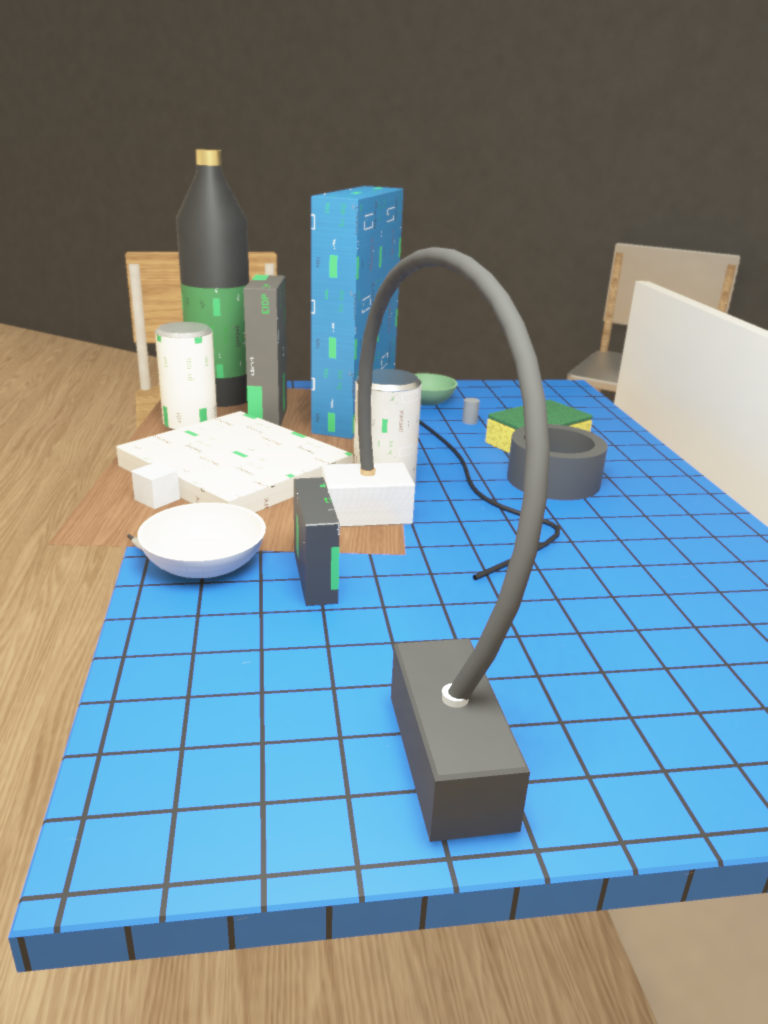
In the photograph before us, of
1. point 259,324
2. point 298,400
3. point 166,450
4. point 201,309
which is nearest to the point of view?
point 166,450

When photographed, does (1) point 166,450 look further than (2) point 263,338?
No

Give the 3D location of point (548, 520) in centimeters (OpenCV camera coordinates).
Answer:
(16.2, 0.8, 77.5)

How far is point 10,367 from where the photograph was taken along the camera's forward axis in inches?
159.35

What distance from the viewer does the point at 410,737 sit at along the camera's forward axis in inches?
18.40

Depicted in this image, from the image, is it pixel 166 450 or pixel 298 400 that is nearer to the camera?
pixel 166 450

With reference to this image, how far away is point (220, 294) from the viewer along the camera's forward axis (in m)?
0.990

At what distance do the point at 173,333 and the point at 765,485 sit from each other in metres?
0.700

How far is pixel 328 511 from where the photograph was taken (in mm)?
619

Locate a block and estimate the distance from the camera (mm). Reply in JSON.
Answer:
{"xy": [155, 485], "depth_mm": 766}

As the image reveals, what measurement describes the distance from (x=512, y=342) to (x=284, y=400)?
0.607 meters

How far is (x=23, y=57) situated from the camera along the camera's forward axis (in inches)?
157.61

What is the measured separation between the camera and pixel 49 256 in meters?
4.440

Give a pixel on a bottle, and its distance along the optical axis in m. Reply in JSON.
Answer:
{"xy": [216, 272], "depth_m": 0.977}

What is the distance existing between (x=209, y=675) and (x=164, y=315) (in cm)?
193.5

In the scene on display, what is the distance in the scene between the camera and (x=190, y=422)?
3.132 ft

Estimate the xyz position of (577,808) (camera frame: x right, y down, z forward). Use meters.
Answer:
(0.111, 0.171, 0.454)

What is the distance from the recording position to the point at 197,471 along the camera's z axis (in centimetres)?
80.1

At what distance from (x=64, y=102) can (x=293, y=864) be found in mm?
4505
